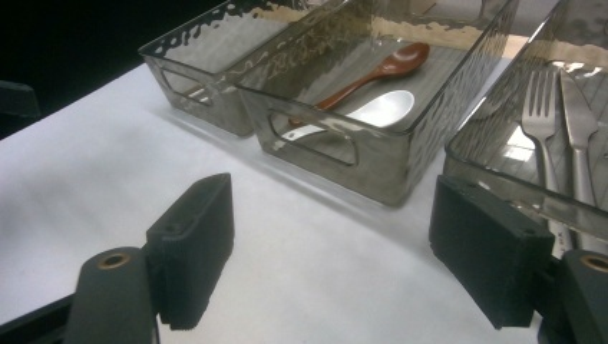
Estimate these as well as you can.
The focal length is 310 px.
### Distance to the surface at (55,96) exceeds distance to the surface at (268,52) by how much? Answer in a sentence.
Along the optical axis, the surface at (55,96) is offset behind the surface at (268,52) by 20.6 cm.

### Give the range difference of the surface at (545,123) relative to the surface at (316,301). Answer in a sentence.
Depth-wise, the surface at (545,123) exceeds the surface at (316,301) by 6.1 cm.

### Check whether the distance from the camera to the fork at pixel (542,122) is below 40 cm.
Yes

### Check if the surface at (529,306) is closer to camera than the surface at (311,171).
Yes

